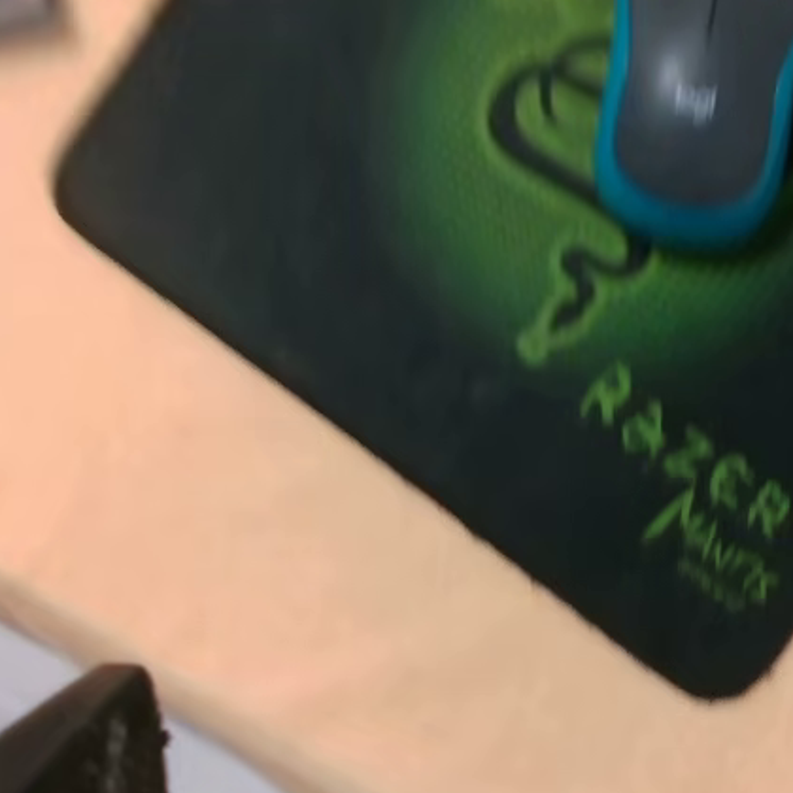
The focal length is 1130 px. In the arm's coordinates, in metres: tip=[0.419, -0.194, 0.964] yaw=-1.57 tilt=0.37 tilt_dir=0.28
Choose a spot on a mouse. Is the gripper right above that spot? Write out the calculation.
Mouse: at (705, 68)
Spot straight below the gripper: (648, 529)
Error right in the picture ≈ 0.016 m
Error up in the picture ≈ 0.128 m
Picture right, in the arm's axes = (cos(yaw), sin(yaw)) = (cos(-1.57), sin(-1.57)) = (0.001, -1.000)
Picture up, in the arm's axes = (-sin(yaw), cos(yaw)) = (1.000, 0.001)
Move = error right · picture right + error up · picture up = 0.016 · (0.001, -1.000) + 0.128 · (1.000, 0.001) = (0.128, -0.016) m
New position = tip + move = (0.419, -0.194) + (0.128, -0.016) = (0.547, -0.210) m
Distance to move = √(0.128² + (-0.016)²) = 0.129 m
Lined up (within 0.02 m)? 0.129 ≥ 0.02, so no
